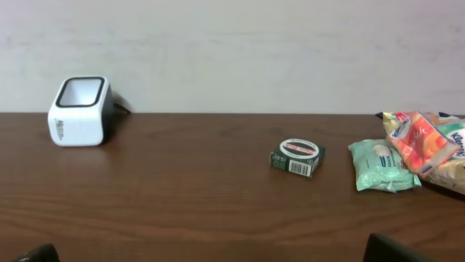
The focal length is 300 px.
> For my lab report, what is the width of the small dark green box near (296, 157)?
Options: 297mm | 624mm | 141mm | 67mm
67mm
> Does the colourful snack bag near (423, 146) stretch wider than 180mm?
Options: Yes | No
No
